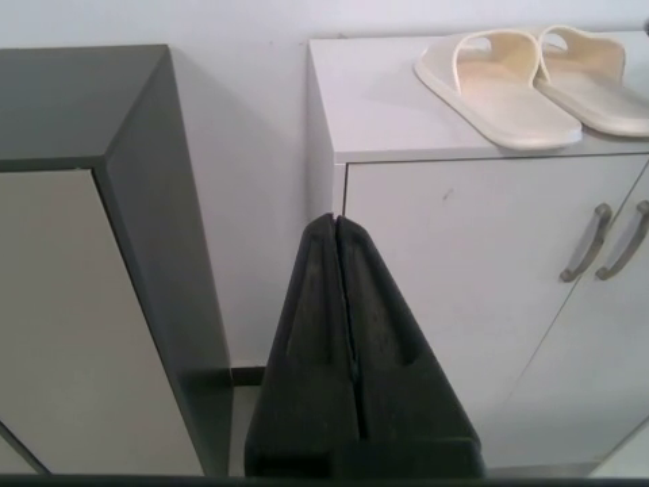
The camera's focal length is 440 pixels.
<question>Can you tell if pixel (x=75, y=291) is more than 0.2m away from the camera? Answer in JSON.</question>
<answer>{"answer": true}</answer>
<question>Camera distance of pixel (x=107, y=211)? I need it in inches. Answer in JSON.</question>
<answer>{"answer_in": 13.5}</answer>
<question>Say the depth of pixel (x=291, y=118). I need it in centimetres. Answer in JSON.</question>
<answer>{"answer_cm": 56.1}</answer>
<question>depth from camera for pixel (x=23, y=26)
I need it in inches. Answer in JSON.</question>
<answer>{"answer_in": 18.1}</answer>
